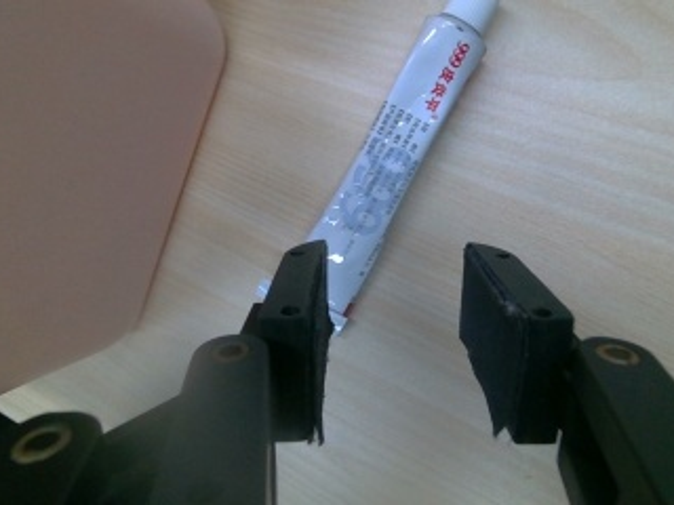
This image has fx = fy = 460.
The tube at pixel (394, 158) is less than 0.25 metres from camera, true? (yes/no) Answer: Yes
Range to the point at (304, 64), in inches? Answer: Roughly 6.7 inches
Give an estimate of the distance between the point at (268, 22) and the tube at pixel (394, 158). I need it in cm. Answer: Roughly 7.5 centimetres
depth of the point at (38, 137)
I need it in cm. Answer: Roughly 11.7 centimetres
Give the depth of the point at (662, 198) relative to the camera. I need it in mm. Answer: Roughly 141 millimetres
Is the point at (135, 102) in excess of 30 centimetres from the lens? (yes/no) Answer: No
